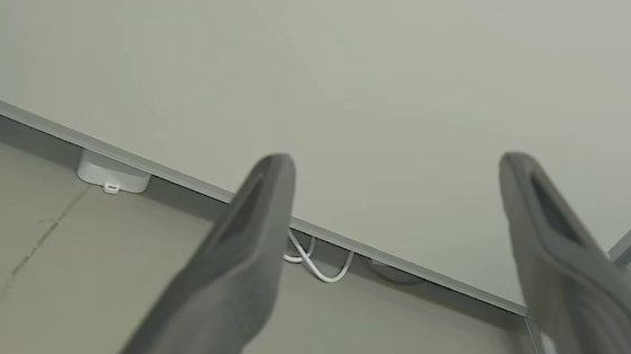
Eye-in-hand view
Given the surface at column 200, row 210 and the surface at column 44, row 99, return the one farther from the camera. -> The surface at column 200, row 210
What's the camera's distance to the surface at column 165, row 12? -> 26.2 inches
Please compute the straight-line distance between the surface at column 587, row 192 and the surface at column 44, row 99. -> 29.4 inches
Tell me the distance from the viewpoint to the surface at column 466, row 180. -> 30.2 inches
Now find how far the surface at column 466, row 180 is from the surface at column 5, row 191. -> 23.6 inches
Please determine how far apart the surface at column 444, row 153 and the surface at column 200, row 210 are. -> 15.0 inches
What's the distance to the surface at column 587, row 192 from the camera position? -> 30.0 inches
